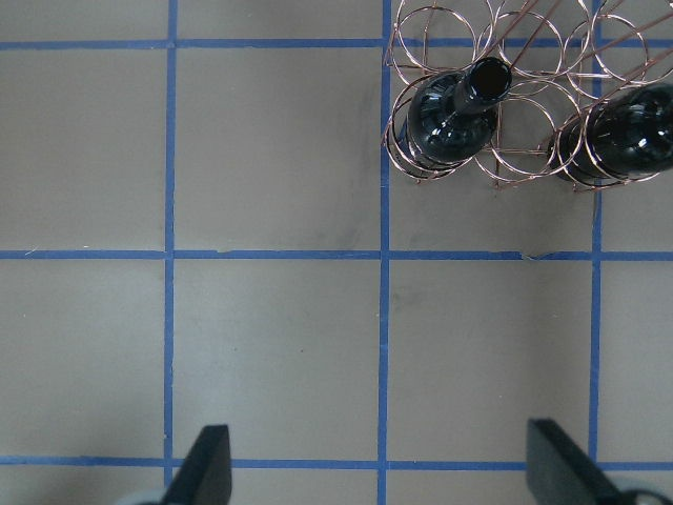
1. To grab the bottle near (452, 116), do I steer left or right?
right
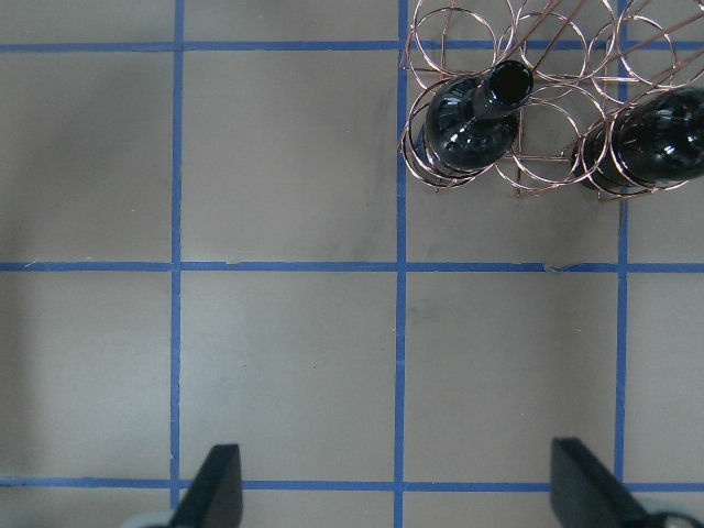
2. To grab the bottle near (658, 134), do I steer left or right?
right
